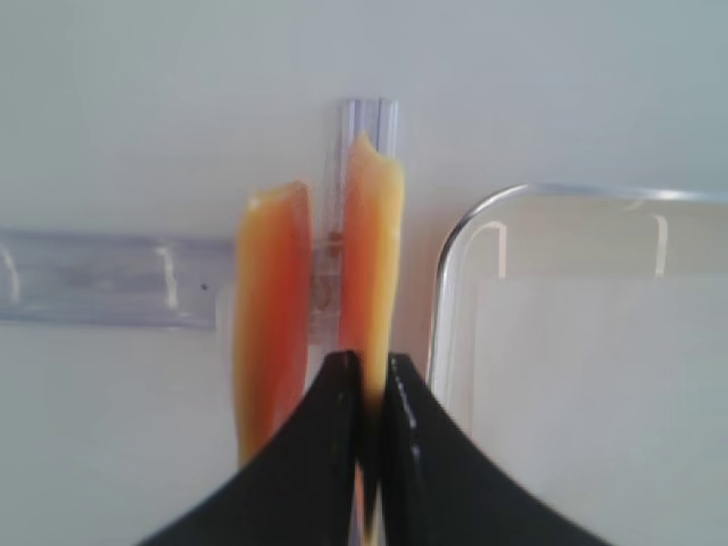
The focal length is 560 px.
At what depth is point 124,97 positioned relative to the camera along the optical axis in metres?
0.192

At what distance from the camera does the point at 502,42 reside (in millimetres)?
187

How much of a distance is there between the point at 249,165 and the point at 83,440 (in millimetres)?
130

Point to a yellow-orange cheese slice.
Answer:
[374, 251]

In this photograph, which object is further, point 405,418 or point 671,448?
point 671,448

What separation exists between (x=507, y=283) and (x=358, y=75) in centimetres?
9.3

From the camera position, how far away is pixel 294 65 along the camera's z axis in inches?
7.45

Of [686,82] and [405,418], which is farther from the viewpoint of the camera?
[686,82]

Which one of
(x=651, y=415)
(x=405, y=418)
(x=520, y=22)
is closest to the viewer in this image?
(x=405, y=418)

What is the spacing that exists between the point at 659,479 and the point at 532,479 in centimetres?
5.1

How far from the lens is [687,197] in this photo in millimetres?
195

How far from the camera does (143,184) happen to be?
20.0cm

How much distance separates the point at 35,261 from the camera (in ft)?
0.677

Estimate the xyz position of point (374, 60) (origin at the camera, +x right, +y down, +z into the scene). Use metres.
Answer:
(0.003, -0.063, 0.189)

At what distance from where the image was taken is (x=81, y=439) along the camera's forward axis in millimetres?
224

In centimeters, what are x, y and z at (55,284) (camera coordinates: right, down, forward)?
(-11.5, 1.3, 20.8)

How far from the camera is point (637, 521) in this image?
0.232 meters

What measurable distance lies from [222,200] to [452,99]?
0.088 meters
